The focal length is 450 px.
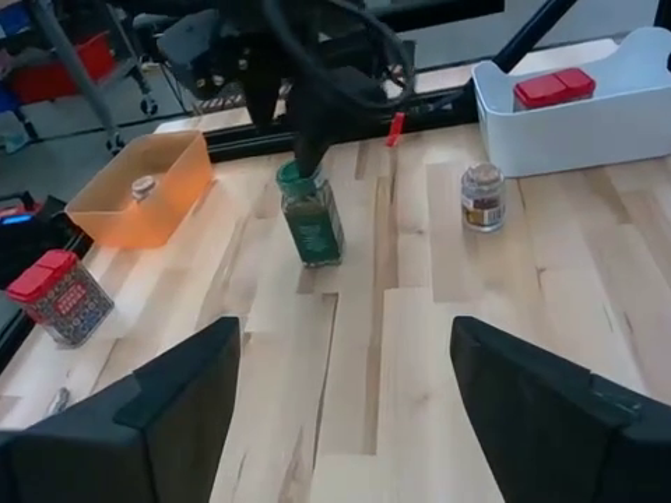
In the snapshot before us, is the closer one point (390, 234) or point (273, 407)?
point (273, 407)

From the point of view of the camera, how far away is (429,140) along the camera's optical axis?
607 mm

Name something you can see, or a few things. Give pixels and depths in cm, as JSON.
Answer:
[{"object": "jar", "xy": [312, 217], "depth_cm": 42.9}]

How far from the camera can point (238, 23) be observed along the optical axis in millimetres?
291

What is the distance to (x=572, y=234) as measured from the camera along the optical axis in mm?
433

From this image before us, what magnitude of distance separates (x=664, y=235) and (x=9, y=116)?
16.601ft

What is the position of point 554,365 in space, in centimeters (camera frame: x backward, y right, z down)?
(-8.1, 3.8, 2.0)

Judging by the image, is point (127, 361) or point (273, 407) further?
point (127, 361)

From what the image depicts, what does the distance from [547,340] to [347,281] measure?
182 mm

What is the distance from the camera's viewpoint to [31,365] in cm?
46.0

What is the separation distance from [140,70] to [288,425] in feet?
12.466

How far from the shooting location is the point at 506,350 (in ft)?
0.285

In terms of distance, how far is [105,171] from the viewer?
618 millimetres

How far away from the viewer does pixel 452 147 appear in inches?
22.88

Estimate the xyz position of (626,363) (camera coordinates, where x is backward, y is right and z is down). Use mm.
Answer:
(-331, 206, 80)

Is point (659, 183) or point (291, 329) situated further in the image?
point (659, 183)

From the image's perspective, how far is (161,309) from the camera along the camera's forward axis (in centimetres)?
48.1

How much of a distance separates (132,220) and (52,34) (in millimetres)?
2826
